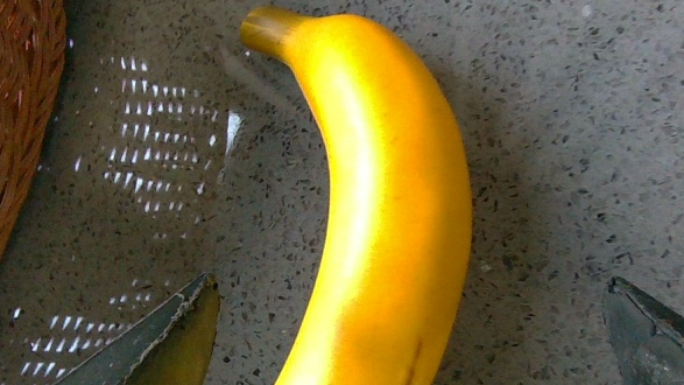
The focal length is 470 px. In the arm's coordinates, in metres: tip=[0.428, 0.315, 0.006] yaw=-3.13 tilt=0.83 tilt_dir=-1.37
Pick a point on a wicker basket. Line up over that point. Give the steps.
Wicker basket: at (32, 15)
Going straight down, the gripper lands at: (413, 292)
Error right in the picture: about -0.137 m
Error up in the picture: about 0.096 m
Picture right, in the arm's axes = (cos(yaw), sin(yaw)) = (cos(-3.13), sin(-3.13)) = (-1.000, -0.012)
Picture up, in the arm's axes = (-sin(yaw), cos(yaw)) = (0.012, -1.000)
Move = error right * picture right + error up * picture up = -0.137 * (-1.000, -0.012) + 0.096 * (0.012, -1.000) = (0.138, -0.094) m
New position = tip + move = (0.428, 0.315) + (0.138, -0.094) = (0.566, 0.221) m
Length of the move = sqrt(0.138^2 + (-0.094)^2) = 0.167 m
Already lined up (within 0.02 m)? 0.167 >= 0.02, so no
